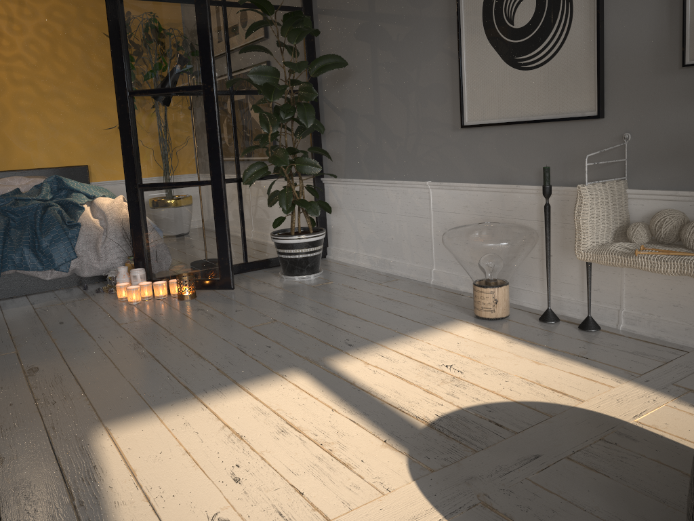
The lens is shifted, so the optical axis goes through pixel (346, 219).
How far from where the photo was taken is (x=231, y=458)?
168 centimetres

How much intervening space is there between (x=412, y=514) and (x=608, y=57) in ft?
6.36

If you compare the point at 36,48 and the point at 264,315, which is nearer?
the point at 264,315

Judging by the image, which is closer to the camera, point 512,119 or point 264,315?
point 512,119

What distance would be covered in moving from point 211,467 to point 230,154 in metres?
2.65

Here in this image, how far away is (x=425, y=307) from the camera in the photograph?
3.03 m

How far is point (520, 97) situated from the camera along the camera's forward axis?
2810mm

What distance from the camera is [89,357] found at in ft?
8.48

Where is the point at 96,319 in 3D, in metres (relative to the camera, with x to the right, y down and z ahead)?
(-1.33, 0.53, 3.19)

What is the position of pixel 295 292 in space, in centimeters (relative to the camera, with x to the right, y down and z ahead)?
(-30, 43, 349)

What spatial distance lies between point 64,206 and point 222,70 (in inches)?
58.7

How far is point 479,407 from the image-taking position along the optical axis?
1895 millimetres

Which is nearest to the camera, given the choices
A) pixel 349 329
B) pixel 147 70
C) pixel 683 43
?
pixel 683 43

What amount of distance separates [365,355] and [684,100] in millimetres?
1545

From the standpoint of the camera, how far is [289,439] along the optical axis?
1.76m

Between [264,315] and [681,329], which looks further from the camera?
[264,315]

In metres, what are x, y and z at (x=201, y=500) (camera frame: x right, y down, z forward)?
(-0.36, 0.70, 1.49)

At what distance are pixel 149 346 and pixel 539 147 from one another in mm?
1998

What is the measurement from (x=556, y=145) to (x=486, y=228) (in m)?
0.50

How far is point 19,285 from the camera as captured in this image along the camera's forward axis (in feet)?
12.5

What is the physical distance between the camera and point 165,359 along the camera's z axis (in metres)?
2.51

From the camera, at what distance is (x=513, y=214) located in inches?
116

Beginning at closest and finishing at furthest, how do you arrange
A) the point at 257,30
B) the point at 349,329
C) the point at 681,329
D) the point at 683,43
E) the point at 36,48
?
the point at 683,43
the point at 681,329
the point at 349,329
the point at 257,30
the point at 36,48
